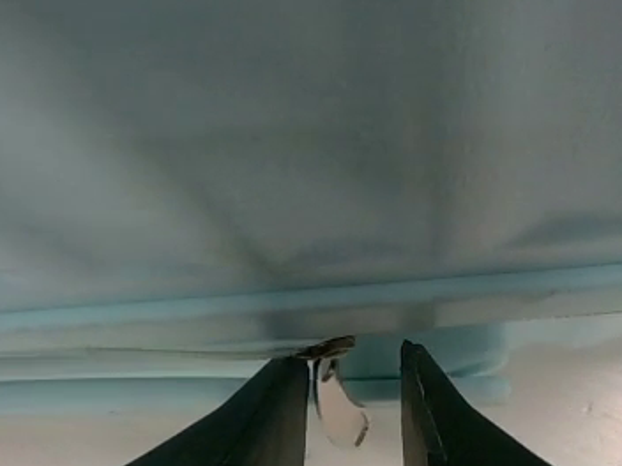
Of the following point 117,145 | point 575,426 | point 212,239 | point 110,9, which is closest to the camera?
point 110,9

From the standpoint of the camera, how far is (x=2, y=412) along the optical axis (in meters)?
0.274

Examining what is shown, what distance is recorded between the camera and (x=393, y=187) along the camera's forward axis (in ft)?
0.355

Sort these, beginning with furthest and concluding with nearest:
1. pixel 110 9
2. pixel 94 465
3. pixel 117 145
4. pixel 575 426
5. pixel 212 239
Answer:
pixel 94 465
pixel 575 426
pixel 212 239
pixel 117 145
pixel 110 9

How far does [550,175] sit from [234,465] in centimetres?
6.2

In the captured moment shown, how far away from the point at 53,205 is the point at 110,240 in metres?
0.013

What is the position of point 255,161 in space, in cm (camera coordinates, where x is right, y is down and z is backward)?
(-0.8, -1.0, -10.3)

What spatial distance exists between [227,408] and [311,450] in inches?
5.82

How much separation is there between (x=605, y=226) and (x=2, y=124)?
9.5 centimetres

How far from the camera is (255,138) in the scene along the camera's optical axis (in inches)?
3.85

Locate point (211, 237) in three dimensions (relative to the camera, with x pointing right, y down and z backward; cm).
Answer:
(-1.7, 0.1, -12.3)

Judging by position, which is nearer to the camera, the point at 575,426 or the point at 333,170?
the point at 333,170

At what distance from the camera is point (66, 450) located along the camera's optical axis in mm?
264

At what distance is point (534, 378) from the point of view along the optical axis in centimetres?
23.5

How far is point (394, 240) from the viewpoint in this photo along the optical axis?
12.3 cm

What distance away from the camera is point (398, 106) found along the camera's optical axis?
0.299 feet

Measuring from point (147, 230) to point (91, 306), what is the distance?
0.123ft

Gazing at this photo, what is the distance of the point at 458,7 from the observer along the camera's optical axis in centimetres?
7.7

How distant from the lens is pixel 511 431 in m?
0.232

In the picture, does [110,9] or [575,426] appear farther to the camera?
[575,426]

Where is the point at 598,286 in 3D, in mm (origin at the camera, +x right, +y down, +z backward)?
(56, 10, -131)

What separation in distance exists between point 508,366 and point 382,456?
0.054 m

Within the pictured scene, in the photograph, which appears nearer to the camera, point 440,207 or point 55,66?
point 55,66
